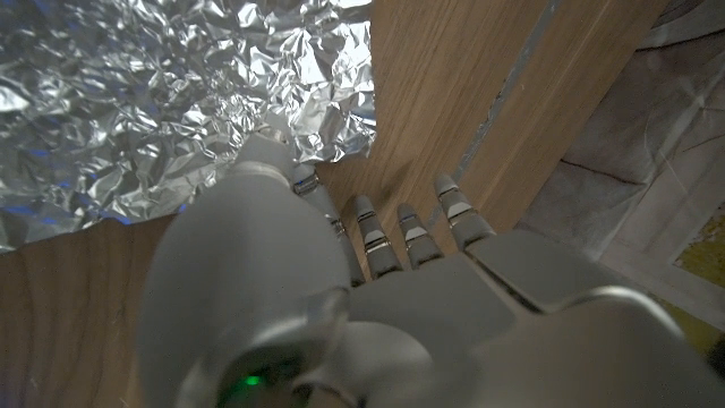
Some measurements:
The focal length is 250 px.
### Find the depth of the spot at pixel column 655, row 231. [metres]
roughly 0.341 metres

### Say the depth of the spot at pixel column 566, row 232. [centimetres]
roughly 41.4 centimetres

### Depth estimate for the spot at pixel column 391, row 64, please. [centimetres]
roughly 17.5 centimetres

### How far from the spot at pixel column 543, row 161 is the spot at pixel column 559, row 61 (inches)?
roughly 6.0 inches

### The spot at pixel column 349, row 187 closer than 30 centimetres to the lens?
yes

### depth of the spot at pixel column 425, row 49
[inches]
roughly 7.3 inches

